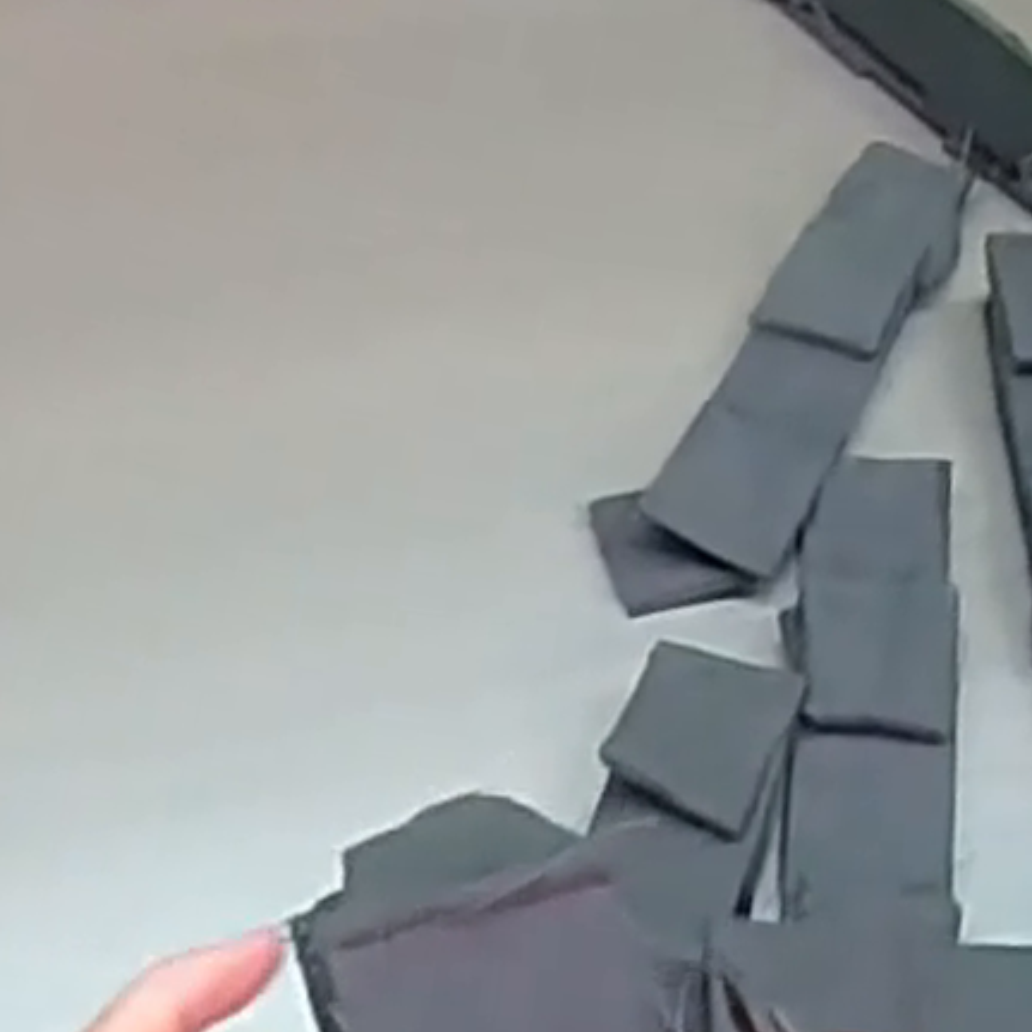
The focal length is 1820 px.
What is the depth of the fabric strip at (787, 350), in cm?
59.4
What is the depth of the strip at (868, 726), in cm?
52.2
